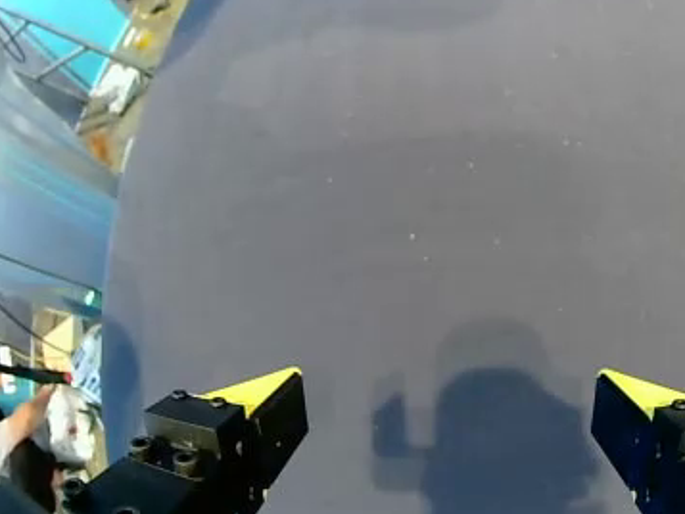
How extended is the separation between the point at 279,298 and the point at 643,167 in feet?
0.893

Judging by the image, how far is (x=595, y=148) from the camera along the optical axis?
0.229 m

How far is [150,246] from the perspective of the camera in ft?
1.139

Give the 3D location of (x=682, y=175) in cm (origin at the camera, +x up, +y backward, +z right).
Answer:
(5.5, -20.1, 23.0)

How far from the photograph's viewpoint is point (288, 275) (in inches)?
11.29

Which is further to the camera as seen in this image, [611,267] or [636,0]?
[636,0]

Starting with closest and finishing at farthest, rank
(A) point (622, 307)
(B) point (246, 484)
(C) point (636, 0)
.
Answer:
1. (B) point (246, 484)
2. (A) point (622, 307)
3. (C) point (636, 0)

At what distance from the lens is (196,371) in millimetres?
297

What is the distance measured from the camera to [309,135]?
31.2cm

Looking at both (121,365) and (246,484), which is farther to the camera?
(121,365)

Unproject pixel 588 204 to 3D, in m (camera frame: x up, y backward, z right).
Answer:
(0.033, -0.223, 0.156)

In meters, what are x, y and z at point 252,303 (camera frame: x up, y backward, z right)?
(-0.034, -0.292, -0.067)

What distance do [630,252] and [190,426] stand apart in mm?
251

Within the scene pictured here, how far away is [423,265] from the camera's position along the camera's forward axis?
0.254 meters

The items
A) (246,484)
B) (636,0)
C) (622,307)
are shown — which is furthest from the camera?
(636,0)

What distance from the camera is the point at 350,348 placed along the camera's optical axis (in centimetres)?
25.8

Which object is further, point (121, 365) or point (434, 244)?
point (121, 365)

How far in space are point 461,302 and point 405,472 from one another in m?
0.115

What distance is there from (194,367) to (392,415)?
0.160 meters

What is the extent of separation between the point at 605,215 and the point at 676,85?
141 mm

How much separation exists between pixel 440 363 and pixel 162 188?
29.5cm

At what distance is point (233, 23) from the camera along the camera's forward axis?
15.75 inches

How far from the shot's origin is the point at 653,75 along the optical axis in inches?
8.77
